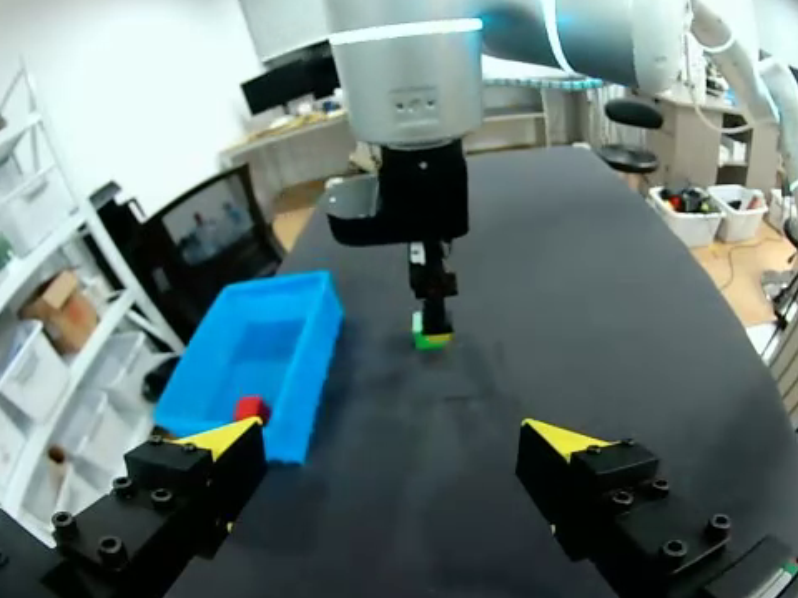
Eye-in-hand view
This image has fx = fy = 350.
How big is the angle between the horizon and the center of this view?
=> 39 degrees
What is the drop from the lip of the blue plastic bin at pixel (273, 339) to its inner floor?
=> 6.8 centimeters
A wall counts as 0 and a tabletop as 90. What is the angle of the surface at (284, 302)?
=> 3 degrees
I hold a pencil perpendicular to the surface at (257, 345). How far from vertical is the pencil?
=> 2 degrees
